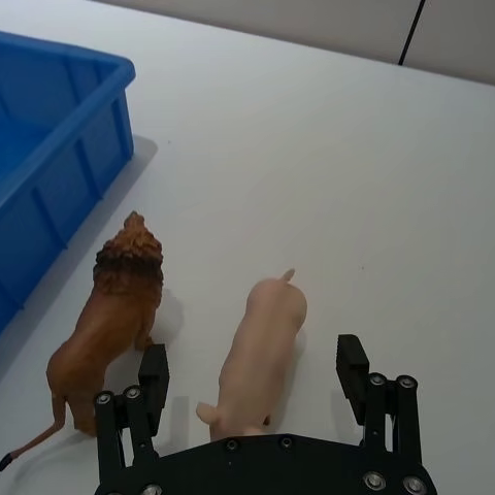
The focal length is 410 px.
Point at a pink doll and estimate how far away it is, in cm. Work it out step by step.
Position in the image: (269, 309)
Opposite edges: (231, 345), (290, 372)
Apparent size = sqrt((290 - 231)**2 + (372 - 345)**2) = 65 px
True size ~ 3.1 cm
Depth = focal length * true size / apparent size = 410 * 3.1 / 65 = 19.6 cm
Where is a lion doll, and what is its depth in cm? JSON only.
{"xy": [112, 309], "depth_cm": 17.7}
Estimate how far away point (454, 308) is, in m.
0.246
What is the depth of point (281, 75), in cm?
41.0
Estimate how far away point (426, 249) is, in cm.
27.6
